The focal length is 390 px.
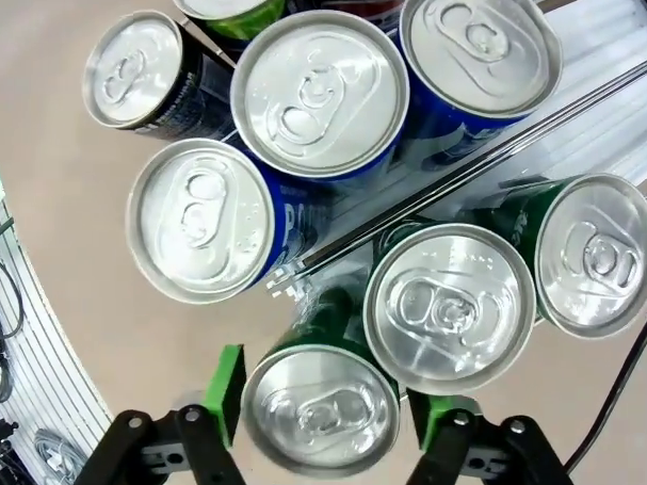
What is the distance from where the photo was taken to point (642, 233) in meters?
0.094

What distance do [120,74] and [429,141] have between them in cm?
12.9

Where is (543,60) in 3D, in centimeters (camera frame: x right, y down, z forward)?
(6.8, -5.7, 9.6)

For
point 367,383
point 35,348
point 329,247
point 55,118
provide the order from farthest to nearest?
point 35,348, point 55,118, point 329,247, point 367,383

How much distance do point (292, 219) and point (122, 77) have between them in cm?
9.3

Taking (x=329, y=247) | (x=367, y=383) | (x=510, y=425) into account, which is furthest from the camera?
(x=329, y=247)

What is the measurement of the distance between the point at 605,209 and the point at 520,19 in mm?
65

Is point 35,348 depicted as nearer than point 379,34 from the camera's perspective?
No

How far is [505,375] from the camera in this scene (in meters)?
0.237

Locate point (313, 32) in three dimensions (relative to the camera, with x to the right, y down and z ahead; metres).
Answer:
(-0.003, -0.062, 0.102)

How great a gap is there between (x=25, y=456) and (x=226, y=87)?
0.828 metres

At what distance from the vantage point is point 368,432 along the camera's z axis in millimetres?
113

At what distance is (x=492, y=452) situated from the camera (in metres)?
0.084

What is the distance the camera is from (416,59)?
10.2cm

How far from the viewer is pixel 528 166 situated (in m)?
0.222

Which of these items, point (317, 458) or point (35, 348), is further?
point (35, 348)

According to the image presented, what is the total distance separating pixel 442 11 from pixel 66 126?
322 mm

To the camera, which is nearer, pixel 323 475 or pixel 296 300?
pixel 323 475

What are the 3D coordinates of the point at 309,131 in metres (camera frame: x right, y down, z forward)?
(-0.004, -0.031, 0.106)

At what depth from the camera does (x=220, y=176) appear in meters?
0.109

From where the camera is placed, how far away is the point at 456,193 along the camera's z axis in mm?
231

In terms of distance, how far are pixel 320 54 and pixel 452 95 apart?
4.0 cm

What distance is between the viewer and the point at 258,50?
0.105m
